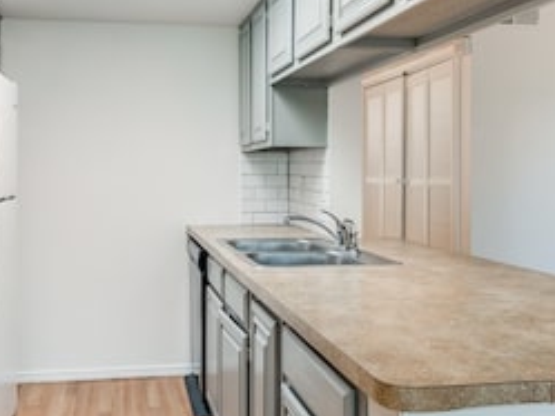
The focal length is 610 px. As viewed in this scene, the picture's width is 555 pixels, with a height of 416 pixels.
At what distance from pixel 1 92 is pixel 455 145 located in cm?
240

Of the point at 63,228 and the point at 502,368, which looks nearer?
the point at 502,368

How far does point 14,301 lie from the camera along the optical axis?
9.19ft

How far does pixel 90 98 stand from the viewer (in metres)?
3.68

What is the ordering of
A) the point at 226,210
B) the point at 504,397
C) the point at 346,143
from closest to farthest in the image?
the point at 504,397
the point at 346,143
the point at 226,210

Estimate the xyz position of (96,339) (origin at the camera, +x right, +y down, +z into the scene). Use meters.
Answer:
(-1.15, 0.82, 3.72)

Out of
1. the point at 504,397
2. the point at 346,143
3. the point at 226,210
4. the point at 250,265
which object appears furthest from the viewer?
the point at 226,210

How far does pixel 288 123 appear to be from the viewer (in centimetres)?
321

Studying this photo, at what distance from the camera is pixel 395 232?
4082mm

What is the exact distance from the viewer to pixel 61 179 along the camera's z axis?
3.65m

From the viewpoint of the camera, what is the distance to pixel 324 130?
129 inches

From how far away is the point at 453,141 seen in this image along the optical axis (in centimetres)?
352

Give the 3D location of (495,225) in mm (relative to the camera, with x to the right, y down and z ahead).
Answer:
(1244, 95, 3774)

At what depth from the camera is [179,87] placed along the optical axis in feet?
12.6

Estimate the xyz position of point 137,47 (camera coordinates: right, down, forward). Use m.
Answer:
(-0.91, -1.02, 3.74)

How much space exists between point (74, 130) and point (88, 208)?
496mm

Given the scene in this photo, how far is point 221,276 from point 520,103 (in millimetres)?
2318

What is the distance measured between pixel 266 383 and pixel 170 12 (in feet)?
7.93

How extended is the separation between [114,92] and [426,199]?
202 cm

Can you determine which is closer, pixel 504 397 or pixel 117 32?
pixel 504 397

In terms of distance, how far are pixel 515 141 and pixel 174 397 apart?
2.53 metres

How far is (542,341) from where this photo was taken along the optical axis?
1.30 metres
